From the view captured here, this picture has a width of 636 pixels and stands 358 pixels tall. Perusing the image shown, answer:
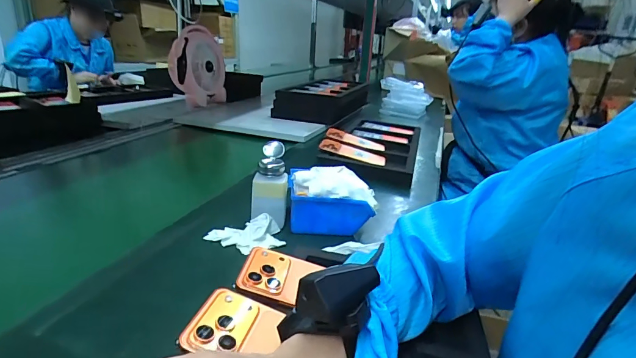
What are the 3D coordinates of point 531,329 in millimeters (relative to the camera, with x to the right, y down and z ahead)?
(151, 106, 262)

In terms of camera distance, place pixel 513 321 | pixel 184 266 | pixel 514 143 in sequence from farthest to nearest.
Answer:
1. pixel 514 143
2. pixel 184 266
3. pixel 513 321

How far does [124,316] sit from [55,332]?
0.192 ft

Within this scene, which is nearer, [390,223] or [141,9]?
[390,223]

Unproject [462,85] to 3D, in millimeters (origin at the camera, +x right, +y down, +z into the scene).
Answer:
(352, -228, 907)

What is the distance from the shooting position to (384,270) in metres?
0.332

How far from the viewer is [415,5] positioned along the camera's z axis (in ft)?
7.966

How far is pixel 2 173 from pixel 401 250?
746mm

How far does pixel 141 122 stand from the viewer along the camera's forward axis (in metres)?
1.054

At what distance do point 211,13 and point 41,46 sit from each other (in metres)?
1.389

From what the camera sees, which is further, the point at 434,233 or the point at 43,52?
the point at 43,52

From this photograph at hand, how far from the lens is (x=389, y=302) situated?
31.5cm

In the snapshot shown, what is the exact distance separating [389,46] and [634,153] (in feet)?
5.325

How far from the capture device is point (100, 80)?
1.570 metres

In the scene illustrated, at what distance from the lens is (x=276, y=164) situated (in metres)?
0.556

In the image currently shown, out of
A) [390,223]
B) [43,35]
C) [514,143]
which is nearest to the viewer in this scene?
[390,223]

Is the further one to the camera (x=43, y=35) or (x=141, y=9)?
(x=141, y=9)

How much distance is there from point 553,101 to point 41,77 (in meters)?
1.698

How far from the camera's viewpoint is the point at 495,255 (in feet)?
1.009

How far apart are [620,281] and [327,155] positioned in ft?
2.156

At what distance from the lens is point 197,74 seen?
1.232m

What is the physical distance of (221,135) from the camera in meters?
1.056

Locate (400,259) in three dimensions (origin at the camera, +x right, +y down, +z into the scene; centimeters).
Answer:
(7.8, 7.6, 35.3)
